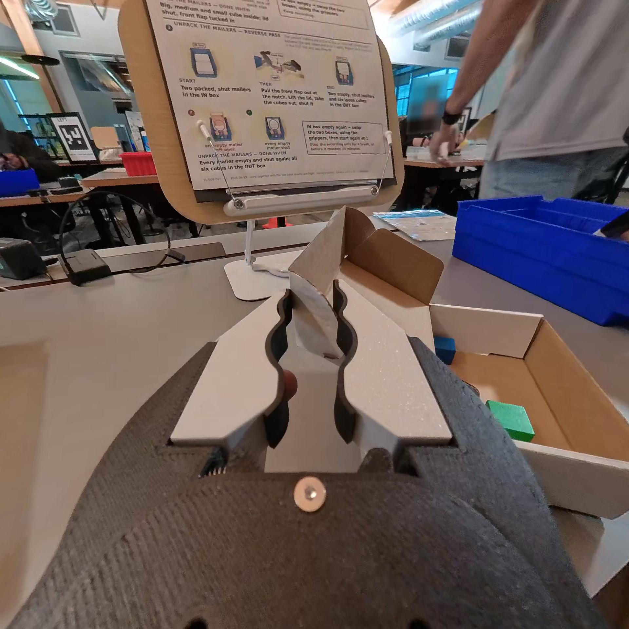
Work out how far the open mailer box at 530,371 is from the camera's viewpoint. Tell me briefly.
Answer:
The open mailer box at 530,371 is at a depth of 10.3 in.
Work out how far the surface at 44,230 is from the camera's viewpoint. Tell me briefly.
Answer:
The surface at 44,230 is at a depth of 54.8 in.
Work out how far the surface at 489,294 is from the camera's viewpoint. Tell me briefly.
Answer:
The surface at 489,294 is at a depth of 15.9 in.
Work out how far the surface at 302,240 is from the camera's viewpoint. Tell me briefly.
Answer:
The surface at 302,240 is at a depth of 25.0 in.
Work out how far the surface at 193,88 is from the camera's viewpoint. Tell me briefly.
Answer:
The surface at 193,88 is at a depth of 11.4 in.
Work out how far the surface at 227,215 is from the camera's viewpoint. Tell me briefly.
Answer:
The surface at 227,215 is at a depth of 12.6 in.
